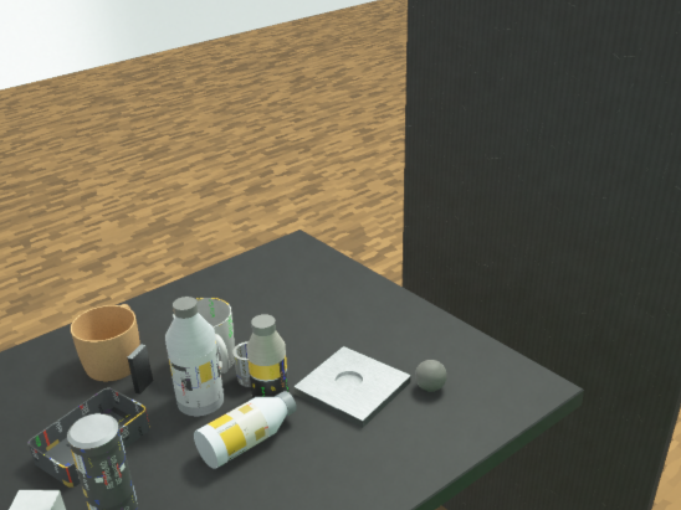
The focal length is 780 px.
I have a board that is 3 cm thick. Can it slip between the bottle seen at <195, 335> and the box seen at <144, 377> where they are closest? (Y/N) Y
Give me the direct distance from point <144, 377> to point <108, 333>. about 12 cm
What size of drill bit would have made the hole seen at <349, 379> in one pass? about 4 cm
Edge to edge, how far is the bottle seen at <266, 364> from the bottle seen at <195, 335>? about 4 cm
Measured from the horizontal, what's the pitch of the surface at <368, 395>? about 0 degrees
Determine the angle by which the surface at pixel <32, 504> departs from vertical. about 90 degrees
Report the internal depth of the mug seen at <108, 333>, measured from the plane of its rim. about 7 cm
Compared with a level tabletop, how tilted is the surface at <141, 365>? about 89 degrees
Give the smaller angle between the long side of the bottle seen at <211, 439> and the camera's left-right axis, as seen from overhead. about 42 degrees
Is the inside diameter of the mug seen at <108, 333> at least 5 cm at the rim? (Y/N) Y
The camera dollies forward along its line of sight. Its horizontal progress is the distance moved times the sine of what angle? about 60 degrees
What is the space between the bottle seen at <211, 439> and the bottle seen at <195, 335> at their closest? about 5 cm
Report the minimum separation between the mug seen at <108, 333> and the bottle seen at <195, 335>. about 9 cm
